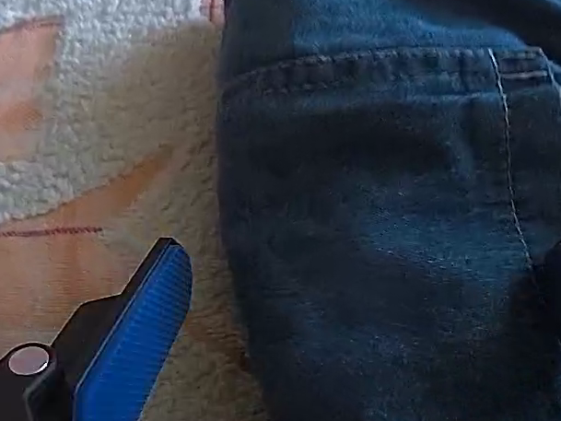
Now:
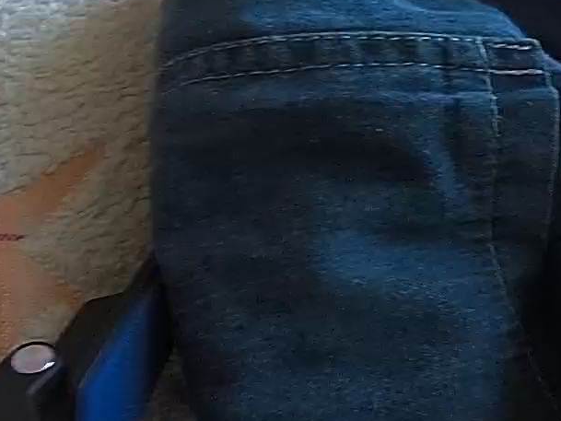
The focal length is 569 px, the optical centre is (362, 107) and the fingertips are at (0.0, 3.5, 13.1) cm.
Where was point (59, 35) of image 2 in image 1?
[127, 60]
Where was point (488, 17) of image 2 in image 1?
[499, 34]
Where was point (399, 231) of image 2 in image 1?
[429, 211]
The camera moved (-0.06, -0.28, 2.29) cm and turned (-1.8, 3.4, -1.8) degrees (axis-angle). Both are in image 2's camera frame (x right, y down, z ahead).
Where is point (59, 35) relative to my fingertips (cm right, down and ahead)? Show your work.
Match in image 1: (127, 60)
Lens distortion: too large to triangulate
Depth by eye ≈ 13.1 cm
Right of the camera ≈ -7.8 cm
Down from the camera ≈ -1.9 cm
Offset = (right, down, depth) − fingertips = (-7.8, -1.9, 13.1) − (0.0, 3.5, 13.1) = (-7.8, -5.4, 0.0) cm
Between the fingers? no
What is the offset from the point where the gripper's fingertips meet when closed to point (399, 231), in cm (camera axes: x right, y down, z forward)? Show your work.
Match in image 1: (429, 211)
Lens distortion: small
Corrected for the turn = (429, 211) rotated by (1.8, -3.4, 1.8) degrees = (392, 194)
Shift in y = 194 − 231 = -37 px
Pixels from centre = 194 − 107 = 87 px
Depth = (focal length × move down − pixels from centre × move ahead) ÷ shift = (569 × (-0.28) − 87 × 2.29) ÷ (-37) = (-159.32 − 199.23) ÷ (-37) = -358.55 ÷ (-37) = 9.7 cm
Right of the camera = (x − centre x) × depth ÷ focal length = (399 − 362) × 9.7 ÷ 569 = 0.6 cm
Down from the camera = (y − centre y) × depth ÷ focal length = (231 − 107) × 9.7 ÷ 569 = 2.1 cm
Offset = (right, down, depth) − fingertips = (0.6, 2.1, 9.7) − (0.0, 3.5, 13.1) = (0.6, -1.4, -3.4) cm
Between the fingers? no
